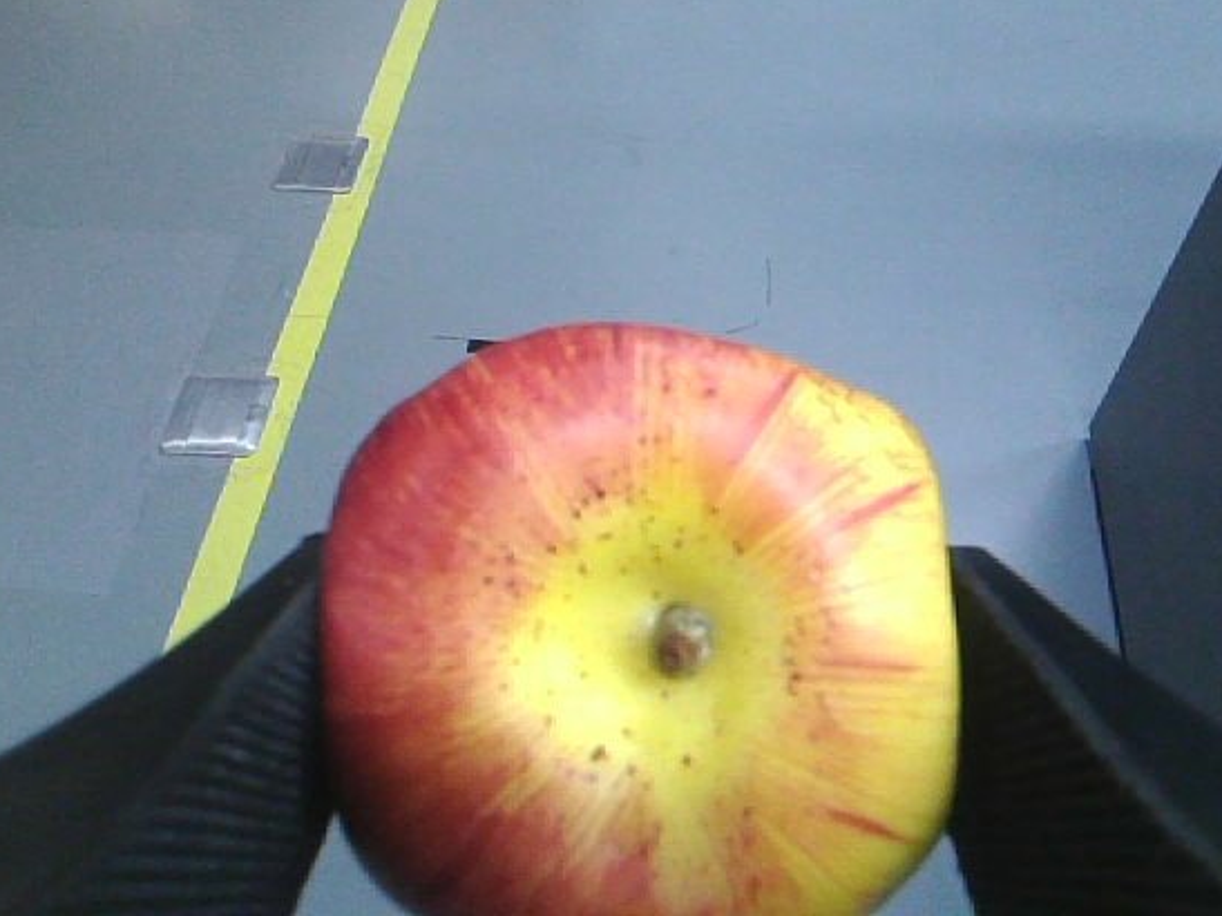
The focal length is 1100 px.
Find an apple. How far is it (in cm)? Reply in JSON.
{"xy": [642, 637], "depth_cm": 11.3}
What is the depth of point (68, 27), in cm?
186.2
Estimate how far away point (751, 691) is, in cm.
10.0
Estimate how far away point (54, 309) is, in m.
1.48
